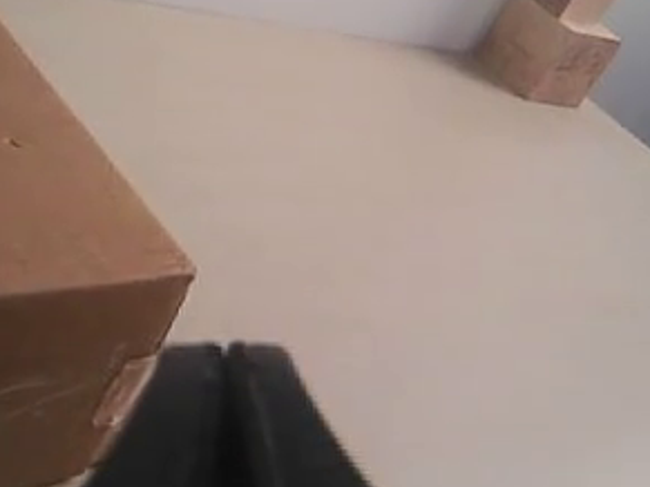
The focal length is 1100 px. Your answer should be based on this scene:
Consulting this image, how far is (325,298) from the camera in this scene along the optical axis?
0.595 metres

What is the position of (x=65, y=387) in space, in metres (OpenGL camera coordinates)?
(-0.085, -0.047, -0.361)

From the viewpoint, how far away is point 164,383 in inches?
4.12

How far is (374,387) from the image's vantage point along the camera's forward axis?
1.812 feet

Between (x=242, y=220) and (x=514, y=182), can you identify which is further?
(x=514, y=182)

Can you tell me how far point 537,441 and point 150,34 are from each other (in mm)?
378

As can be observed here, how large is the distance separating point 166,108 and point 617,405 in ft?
1.039

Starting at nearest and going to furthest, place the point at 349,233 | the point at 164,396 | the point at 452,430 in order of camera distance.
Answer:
the point at 164,396 < the point at 452,430 < the point at 349,233

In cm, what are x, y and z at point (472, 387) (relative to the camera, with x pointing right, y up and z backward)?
(7.6, -7.4, -59.5)

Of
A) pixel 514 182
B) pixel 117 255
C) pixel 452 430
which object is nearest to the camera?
pixel 117 255

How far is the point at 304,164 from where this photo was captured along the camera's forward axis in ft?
2.334

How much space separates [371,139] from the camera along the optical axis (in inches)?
31.28

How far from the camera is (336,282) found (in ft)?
2.016

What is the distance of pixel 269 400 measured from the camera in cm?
10.3

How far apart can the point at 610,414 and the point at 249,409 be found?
57.2 cm

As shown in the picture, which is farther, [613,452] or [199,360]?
[613,452]

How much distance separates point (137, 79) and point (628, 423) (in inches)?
14.00

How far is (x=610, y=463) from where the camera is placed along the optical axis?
602 millimetres

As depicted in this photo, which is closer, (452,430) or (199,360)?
(199,360)

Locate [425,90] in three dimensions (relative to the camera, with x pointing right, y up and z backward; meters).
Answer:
(0.085, 0.129, -0.929)

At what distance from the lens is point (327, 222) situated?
2.172 ft

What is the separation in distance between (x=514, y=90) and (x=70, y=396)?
754mm

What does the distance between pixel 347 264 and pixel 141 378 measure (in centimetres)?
26.3
